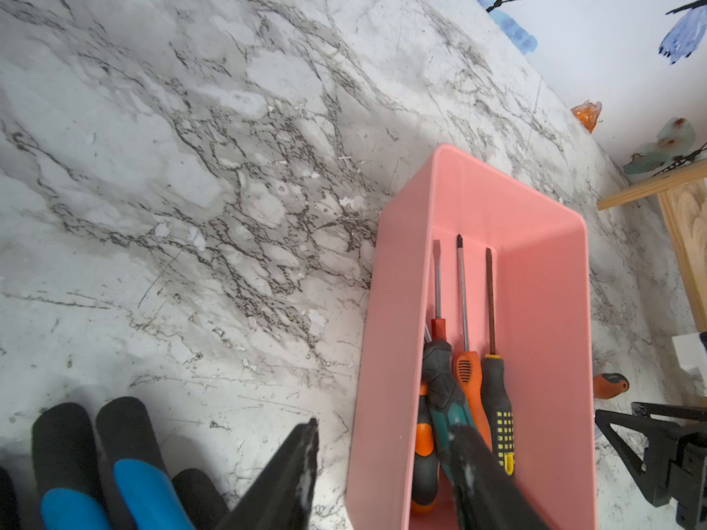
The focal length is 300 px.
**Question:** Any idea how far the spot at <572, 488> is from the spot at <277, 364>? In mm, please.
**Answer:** ~214mm.

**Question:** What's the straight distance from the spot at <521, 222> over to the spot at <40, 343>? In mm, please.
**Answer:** ~306mm.

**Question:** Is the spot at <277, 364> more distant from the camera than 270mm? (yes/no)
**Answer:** No.

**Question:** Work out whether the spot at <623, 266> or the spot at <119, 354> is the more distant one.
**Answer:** The spot at <623, 266>.

